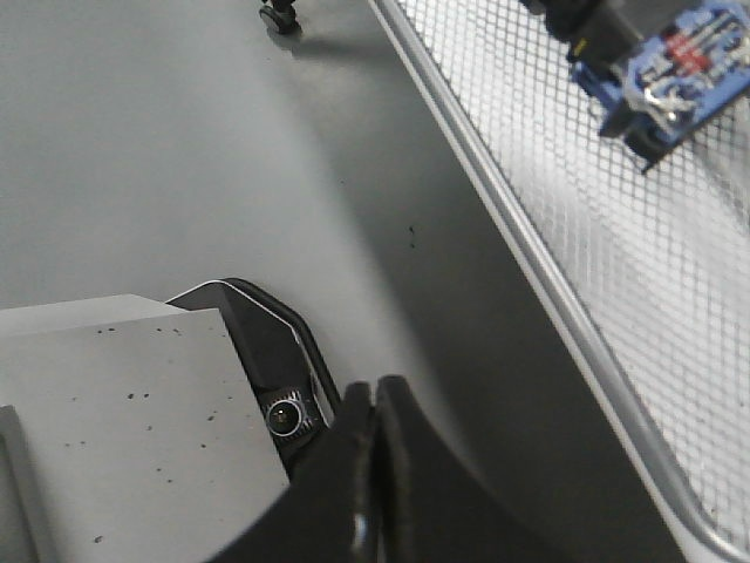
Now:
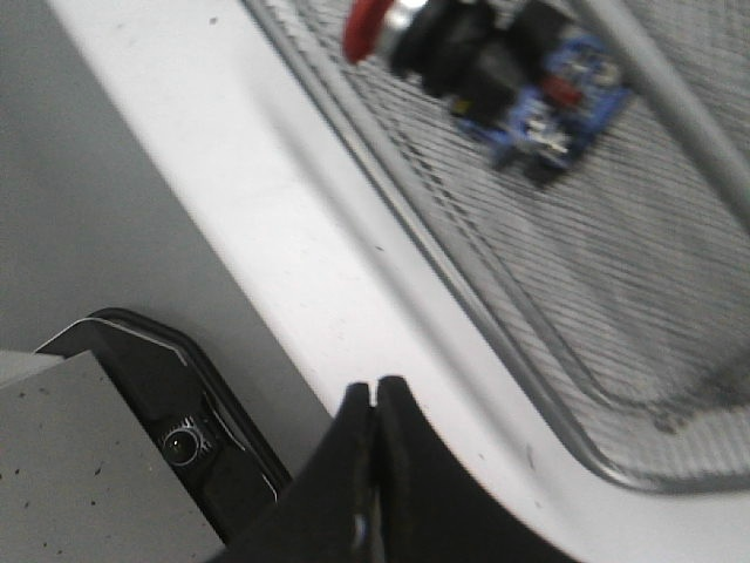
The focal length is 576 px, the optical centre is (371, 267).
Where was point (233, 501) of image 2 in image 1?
hidden
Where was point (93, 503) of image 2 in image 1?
[203, 446]
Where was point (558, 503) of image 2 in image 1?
out of view
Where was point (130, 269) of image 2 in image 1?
[260, 244]
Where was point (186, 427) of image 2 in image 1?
[292, 400]
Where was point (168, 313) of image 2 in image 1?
[287, 293]
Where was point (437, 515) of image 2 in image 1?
on the gripper
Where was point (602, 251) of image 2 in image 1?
out of view
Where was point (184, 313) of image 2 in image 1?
[302, 296]
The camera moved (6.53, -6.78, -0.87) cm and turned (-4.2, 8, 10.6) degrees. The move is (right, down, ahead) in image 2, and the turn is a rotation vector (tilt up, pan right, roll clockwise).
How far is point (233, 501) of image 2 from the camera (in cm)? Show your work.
In image 1: hidden, so can't triangulate
Depth by eye ≈ 82.5 cm
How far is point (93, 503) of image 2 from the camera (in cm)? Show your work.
In image 1: (203, 446)
Lens distortion: small
Corrected for the turn = (203, 446) rotated by (4.2, -8, -10.6) degrees = (151, 444)
Shift in y = 444 − 503 = -59 px
Pixels from centre = 444 − 267 = 177 px
Depth = (focal length × move down − pixels from centre × move ahead) ÷ shift = (576 × (-6.78) − 177 × (-0.87)) ÷ (-59) = (-3905.28 − (-153.99)) ÷ (-59) = -3751.29 ÷ (-59) = 63.6 cm
